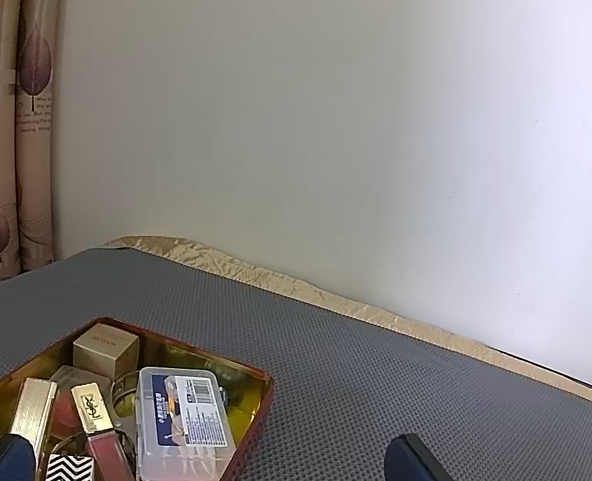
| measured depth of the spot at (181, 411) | 258 millimeters. |
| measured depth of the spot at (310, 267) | 693 millimeters. |
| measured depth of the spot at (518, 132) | 541 millimeters. |
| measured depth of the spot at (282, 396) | 390 millimeters. |
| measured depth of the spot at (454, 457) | 344 millimeters. |
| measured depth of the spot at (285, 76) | 640 millimeters. |
